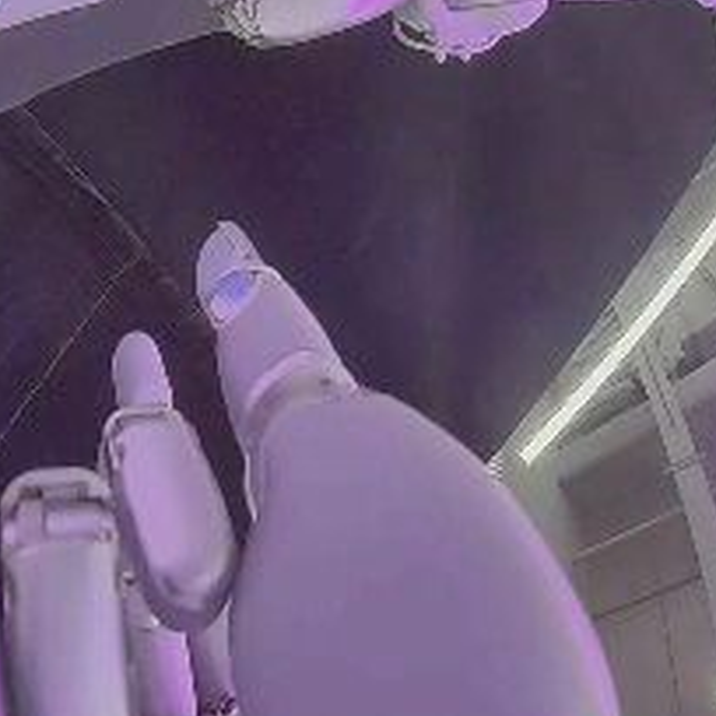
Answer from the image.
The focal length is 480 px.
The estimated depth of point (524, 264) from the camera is 128.1 centimetres.
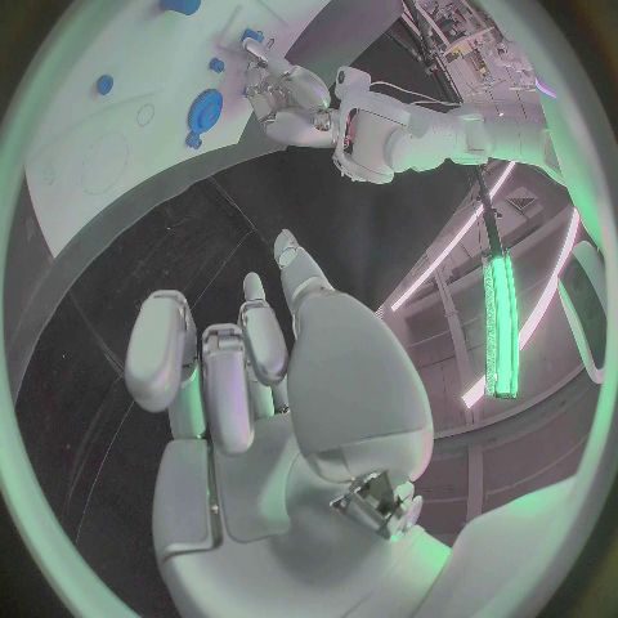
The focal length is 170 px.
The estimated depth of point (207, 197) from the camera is 85.0 centimetres.
